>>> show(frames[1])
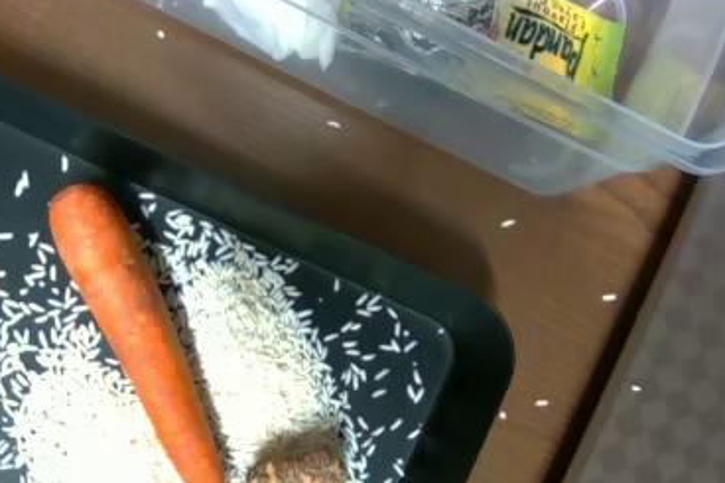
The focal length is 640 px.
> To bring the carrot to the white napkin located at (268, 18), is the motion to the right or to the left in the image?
right
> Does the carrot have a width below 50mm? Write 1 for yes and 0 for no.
1
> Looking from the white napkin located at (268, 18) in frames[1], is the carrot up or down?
down
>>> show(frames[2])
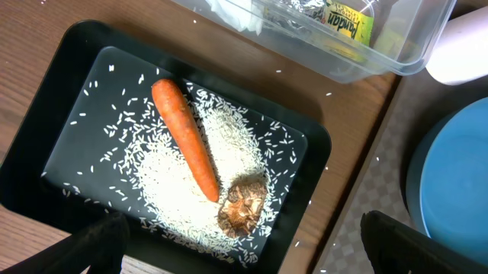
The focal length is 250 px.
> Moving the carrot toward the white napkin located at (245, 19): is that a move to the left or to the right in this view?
right
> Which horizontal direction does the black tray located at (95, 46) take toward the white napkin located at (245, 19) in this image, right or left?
right
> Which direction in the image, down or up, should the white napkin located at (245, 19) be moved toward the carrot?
down
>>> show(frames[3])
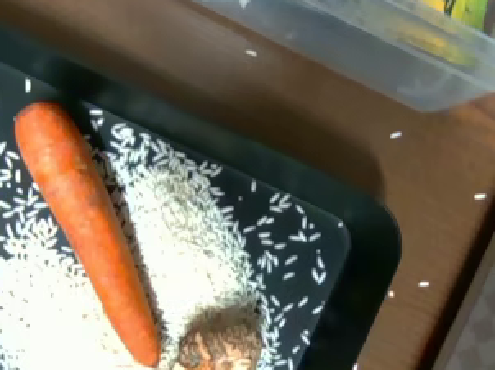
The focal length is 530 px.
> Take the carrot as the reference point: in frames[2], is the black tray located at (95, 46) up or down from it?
up
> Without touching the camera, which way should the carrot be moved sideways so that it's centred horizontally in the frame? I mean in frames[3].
right
